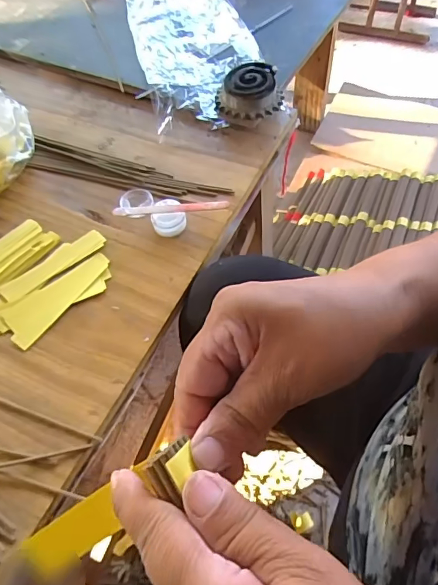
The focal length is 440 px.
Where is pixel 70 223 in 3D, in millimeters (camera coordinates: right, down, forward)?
(-167, -79, 504)

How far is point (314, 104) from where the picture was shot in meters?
1.084

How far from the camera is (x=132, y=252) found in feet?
1.560

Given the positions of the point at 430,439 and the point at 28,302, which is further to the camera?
the point at 28,302

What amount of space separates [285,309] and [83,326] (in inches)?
11.68

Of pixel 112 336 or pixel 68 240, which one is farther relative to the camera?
pixel 68 240

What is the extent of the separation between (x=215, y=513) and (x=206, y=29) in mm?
674

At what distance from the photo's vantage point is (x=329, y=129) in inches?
43.82

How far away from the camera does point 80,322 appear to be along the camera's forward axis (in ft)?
1.444

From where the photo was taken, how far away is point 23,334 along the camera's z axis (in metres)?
0.433

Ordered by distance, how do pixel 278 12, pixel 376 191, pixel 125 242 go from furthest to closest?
pixel 376 191 > pixel 278 12 > pixel 125 242

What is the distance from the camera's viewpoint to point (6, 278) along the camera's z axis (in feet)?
1.527

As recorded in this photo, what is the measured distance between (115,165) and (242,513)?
463 millimetres

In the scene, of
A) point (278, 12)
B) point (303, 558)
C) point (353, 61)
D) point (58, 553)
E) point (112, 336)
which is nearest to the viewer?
point (303, 558)

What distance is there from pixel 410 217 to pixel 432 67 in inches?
31.90

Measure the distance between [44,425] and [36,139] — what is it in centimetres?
37.2

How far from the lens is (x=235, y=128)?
0.557 meters

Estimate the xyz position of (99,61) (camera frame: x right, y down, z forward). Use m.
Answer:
(-0.176, -0.342, 0.636)

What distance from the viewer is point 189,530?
16.5 centimetres

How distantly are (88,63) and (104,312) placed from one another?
411mm

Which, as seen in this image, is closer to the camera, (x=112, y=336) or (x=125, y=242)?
(x=112, y=336)

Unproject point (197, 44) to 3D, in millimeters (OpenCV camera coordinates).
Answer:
(-32, -368, 627)

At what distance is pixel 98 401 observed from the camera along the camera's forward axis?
0.397 meters
